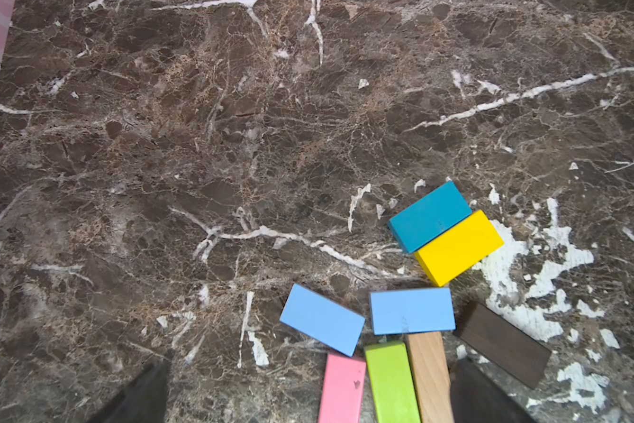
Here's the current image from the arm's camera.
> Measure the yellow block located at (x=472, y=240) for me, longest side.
Approximately 0.063 m
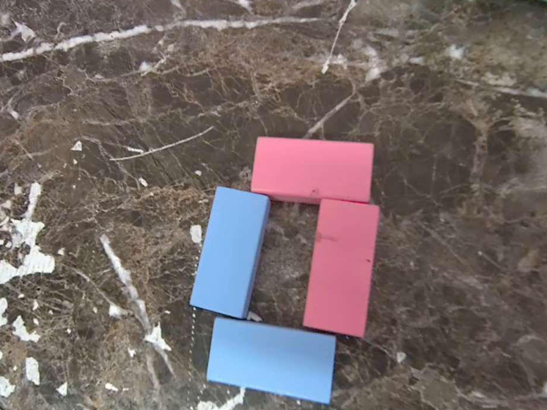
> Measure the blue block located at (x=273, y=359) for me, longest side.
Approximately 0.060 m
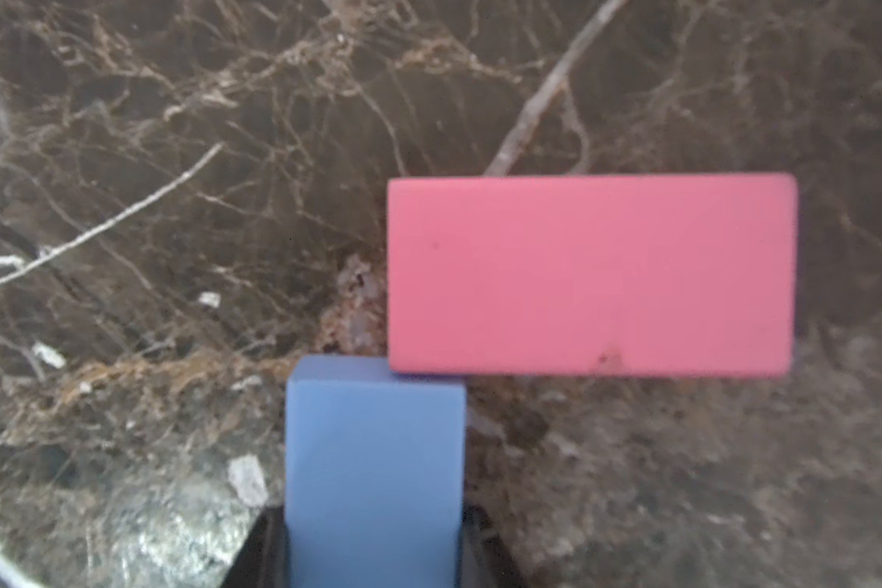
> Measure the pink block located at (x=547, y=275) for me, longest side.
Approximately 0.060 m
